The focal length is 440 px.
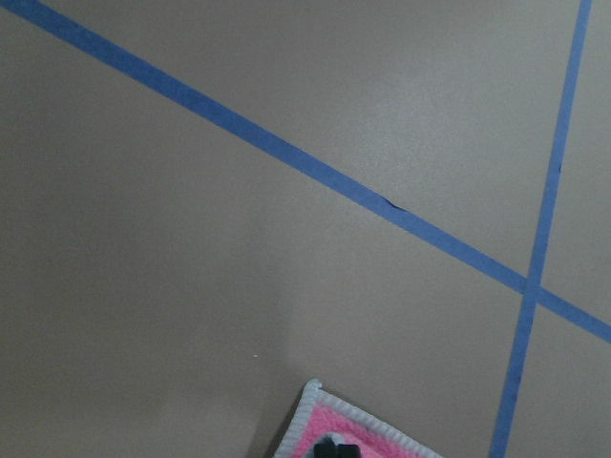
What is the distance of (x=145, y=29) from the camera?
196 millimetres

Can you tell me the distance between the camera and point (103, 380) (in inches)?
6.53

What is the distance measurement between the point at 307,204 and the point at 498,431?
149mm

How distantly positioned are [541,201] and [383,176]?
0.357ft

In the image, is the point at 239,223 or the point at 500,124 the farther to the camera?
the point at 500,124

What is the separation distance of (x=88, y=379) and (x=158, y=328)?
3.0 centimetres

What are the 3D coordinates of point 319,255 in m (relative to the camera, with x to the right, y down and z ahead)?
(0.006, 0.011, 0.206)

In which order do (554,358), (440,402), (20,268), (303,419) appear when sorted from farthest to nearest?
(554,358) > (440,402) > (303,419) > (20,268)

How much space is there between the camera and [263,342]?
18.9 centimetres

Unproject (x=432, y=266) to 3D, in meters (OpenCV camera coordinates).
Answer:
(0.066, 0.018, 0.228)

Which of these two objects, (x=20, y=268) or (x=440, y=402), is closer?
(x=20, y=268)

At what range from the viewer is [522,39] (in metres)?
0.286

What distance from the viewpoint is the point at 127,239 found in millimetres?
178

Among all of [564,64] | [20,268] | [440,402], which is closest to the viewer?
[20,268]

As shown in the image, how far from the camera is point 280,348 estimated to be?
19.1cm

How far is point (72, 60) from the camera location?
7.19 inches

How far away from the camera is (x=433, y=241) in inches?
9.11

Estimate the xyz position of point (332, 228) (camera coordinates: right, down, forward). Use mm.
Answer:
(13, -1, 211)

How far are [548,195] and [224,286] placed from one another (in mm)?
204

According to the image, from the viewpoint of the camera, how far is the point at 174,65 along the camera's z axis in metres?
0.198

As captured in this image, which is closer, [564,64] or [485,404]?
[485,404]

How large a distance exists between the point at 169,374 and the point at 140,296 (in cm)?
3.3

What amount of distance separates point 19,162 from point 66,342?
0.071 meters
